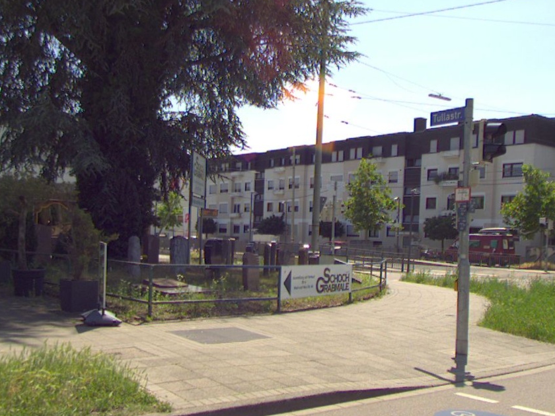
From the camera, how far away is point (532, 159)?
5914 centimetres

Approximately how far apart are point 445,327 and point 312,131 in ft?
56.8

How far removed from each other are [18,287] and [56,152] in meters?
7.29

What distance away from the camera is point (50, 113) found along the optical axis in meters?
17.0

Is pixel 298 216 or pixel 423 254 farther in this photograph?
pixel 298 216

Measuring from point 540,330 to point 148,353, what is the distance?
710 cm

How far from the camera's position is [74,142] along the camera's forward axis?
17308 millimetres

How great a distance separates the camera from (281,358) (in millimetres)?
7778

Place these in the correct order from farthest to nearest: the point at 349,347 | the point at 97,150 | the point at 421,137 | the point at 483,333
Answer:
1. the point at 421,137
2. the point at 97,150
3. the point at 483,333
4. the point at 349,347

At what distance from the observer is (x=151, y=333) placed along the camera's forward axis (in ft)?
28.5

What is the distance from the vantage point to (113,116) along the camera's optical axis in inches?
742

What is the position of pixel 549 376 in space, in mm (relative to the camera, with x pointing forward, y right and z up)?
(8375, 3369, -2023)

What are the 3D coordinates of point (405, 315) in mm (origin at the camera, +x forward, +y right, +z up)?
(12514, 2384, -1953)

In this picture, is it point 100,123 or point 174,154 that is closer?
point 100,123

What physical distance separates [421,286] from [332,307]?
979cm

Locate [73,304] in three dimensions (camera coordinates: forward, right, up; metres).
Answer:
(10.02, -3.23, -1.46)

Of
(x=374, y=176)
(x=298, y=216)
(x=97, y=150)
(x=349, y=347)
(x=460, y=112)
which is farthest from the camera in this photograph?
(x=298, y=216)

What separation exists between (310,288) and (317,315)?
2.97ft

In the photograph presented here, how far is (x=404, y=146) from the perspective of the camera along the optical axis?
69.7 metres

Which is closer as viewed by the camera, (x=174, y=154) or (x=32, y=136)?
(x=32, y=136)

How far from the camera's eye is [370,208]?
206 feet

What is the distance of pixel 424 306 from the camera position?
47.8 ft

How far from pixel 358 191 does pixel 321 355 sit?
53.7 meters
